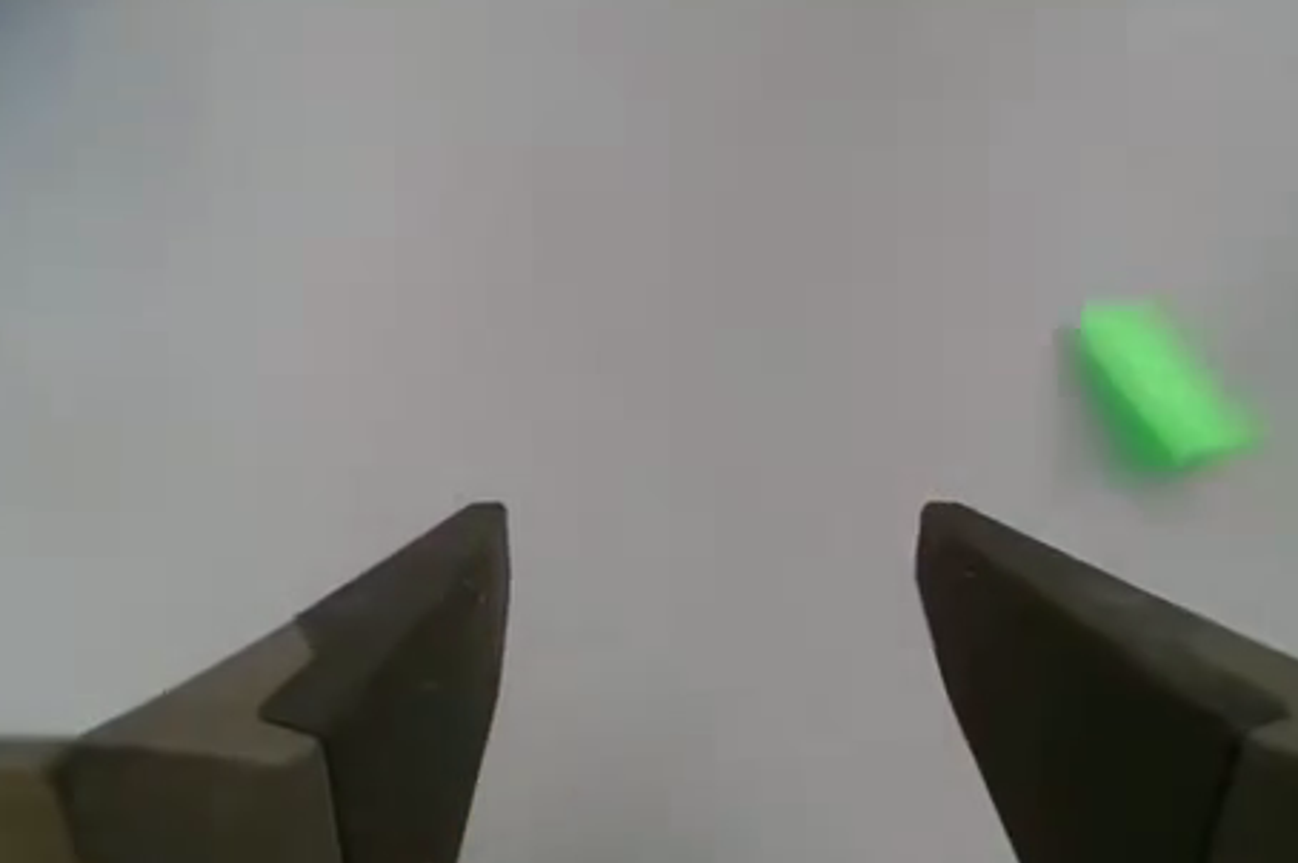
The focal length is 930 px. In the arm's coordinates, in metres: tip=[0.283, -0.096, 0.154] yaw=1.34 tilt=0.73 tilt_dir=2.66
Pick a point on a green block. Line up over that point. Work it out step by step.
Green block: at (1179, 427)
Where the gripper would land: (548, 658)
Offset right in the picture ≈ 0.196 m
Offset up in the picture ≈ 0.072 m
Picture right, in the arm's axes = (cos(yaw), sin(yaw)) = (cos(1.34), sin(1.34)) = (0.229, 0.973)
Picture up, in the arm's axes = (-sin(yaw), cos(yaw)) = (-0.973, 0.229)
Move = offset right × picture right + offset up × picture up = 0.196 × (0.229, 0.973) + 0.072 × (-0.973, 0.229) = (-0.025, 0.207) m
Goal = tip + move = (0.283, -0.096) + (-0.025, 0.207) = (0.258, 0.111) m
Length of the move = √((-0.025)² + 0.207²) = 0.209 m
Already lined up (within 0.02 m)? 0.209 ≥ 0.02, so no
